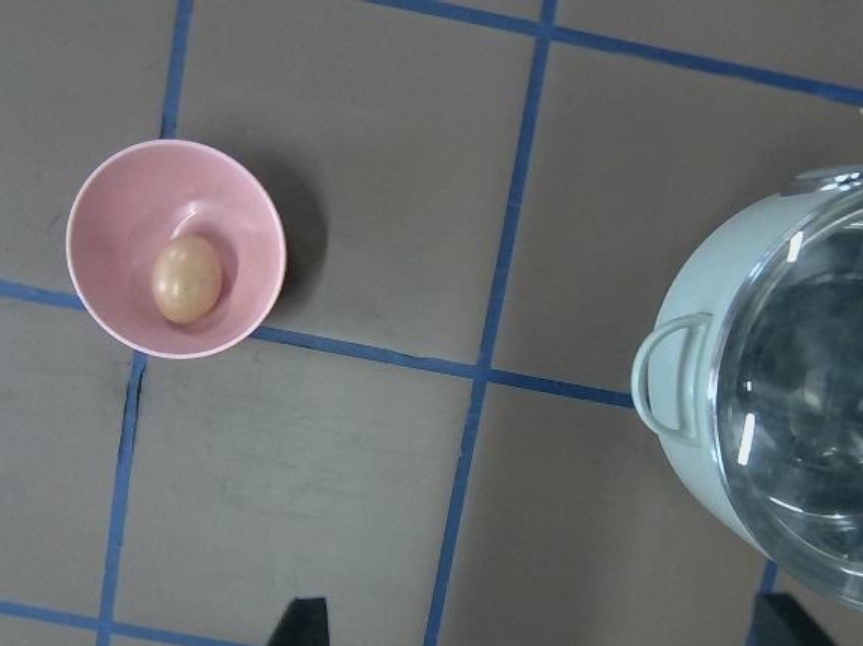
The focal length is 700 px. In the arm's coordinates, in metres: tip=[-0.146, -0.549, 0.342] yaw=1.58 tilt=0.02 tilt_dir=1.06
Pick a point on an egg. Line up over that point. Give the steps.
Egg: at (187, 269)
Going straight down, the gripper lands at: (492, 389)
Offset right in the image: about -0.200 m
Offset up in the image: about 0.088 m
Image right, in the arm's axes = (cos(yaw), sin(yaw)) = (cos(1.58), sin(1.58)) = (-0.009, 1.000)
Image up, in the arm's axes = (-sin(yaw), cos(yaw)) = (-1.000, -0.009)
Move = offset right * image right + offset up * image up = -0.200 * (-0.009, 1.000) + 0.088 * (-1.000, -0.009) = (-0.086, -0.201) m
New position = tip + move = (-0.146, -0.549) + (-0.086, -0.201) = (-0.232, -0.750) m
Length of the move = sqrt((-0.086)^2 + (-0.201)^2) = 0.219 m
Lined up already (within 0.02 m)? 0.219 >= 0.02, so no
